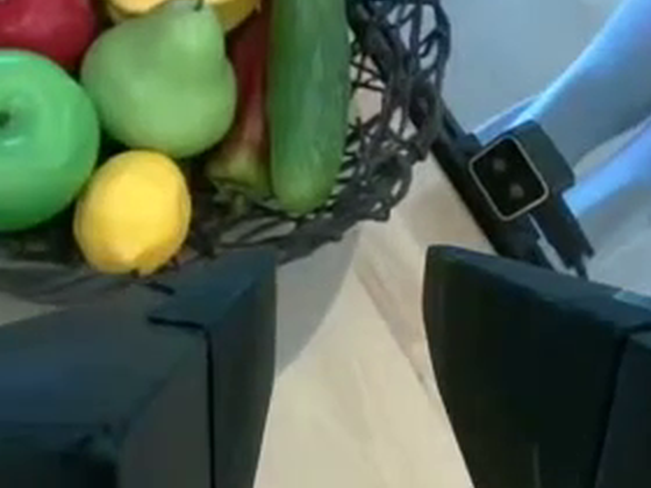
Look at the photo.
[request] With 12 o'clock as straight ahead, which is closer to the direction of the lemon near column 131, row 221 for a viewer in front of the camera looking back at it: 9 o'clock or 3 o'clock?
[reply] 3 o'clock.
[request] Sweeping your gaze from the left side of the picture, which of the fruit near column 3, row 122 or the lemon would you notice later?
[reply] The lemon.
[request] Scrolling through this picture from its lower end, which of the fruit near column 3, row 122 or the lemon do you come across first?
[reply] The lemon.
